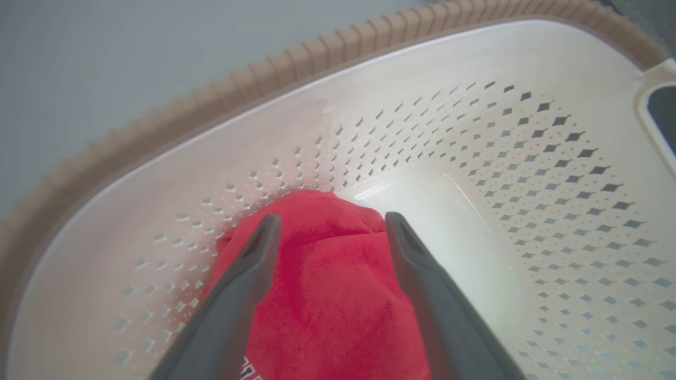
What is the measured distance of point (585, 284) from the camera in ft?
0.557

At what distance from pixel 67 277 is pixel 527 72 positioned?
24.2cm

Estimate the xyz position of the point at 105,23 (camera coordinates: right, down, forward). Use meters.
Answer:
(-0.237, -0.180, 0.243)

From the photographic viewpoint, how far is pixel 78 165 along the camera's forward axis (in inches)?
3.20

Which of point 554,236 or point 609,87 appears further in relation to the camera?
point 554,236

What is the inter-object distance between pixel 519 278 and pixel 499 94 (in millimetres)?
152

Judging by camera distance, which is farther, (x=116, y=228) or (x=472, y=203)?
(x=472, y=203)

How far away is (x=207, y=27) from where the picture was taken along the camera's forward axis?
268mm

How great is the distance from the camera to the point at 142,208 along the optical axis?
0.107 m

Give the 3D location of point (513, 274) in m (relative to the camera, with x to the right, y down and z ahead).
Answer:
(0.151, 0.065, 0.220)

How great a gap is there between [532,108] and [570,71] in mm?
29

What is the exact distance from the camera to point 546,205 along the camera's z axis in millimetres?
182

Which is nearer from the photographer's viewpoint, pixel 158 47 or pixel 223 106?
pixel 223 106

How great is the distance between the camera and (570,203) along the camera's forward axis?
0.554ft

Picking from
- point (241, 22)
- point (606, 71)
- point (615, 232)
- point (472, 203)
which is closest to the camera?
point (606, 71)

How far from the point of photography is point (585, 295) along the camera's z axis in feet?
0.559

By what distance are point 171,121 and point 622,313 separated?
0.265 meters

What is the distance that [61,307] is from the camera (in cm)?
8.5

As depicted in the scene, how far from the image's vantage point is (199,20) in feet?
0.879

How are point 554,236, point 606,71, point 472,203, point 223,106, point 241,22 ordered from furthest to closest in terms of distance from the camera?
1. point 241,22
2. point 472,203
3. point 554,236
4. point 606,71
5. point 223,106

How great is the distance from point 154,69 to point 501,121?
312mm

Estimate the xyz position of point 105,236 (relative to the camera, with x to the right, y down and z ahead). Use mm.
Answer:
(-94, 15, 100)
